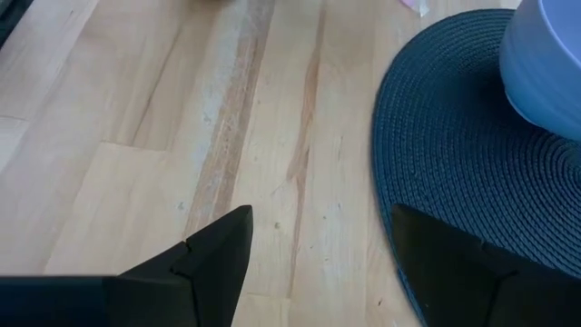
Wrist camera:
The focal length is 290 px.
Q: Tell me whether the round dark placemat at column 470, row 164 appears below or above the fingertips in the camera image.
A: The round dark placemat at column 470, row 164 appears above the fingertips in the camera image.
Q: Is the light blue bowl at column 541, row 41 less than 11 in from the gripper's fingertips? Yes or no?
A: yes
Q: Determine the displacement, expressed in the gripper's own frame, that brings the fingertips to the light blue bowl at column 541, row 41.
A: The gripper should go 15.0 cm right, 6.4 cm up and 10.9 cm forward.
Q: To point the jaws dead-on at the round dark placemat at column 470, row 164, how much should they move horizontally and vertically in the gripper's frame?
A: Shift 12.8 cm right and 2.4 cm down.
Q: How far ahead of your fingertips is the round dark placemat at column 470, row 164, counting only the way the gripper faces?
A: 11.7 cm ahead.
